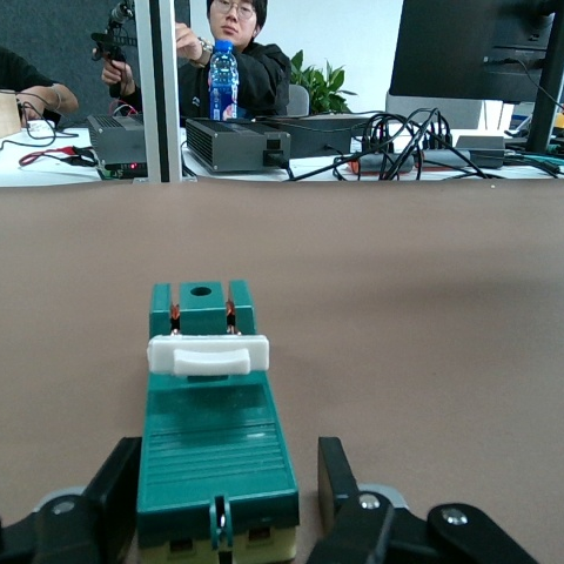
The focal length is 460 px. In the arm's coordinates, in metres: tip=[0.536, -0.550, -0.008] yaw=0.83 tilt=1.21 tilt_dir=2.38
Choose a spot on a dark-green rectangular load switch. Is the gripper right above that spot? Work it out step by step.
Dark-green rectangular load switch: at (213, 441)
Where the gripper would land: (232, 459)
Error right in the image: about -0.005 m
Error up in the image: about -0.023 m, ignoring height (the point only appears above the landing spot because of the viewpoint)
Image right, in the arm's axes = (cos(yaw), sin(yaw)) = (cos(0.83), sin(0.83)) = (0.675, 0.738)
Image up, in the arm's axes = (-sin(yaw), cos(yaw)) = (-0.738, 0.675)
Move = error right * image right + error up * image up = -0.005 * (0.675, 0.738) + (-0.023) * (-0.738, 0.675) = (0.014, -0.019) m
New position = tip + move = (0.536, -0.550) + (0.014, -0.019) = (0.550, -0.569) m
Distance to move = sqrt(0.014^2 + (-0.019)^2) = 0.024 m
Lined up (within 0.02 m)? 0.024 >= 0.02, so no
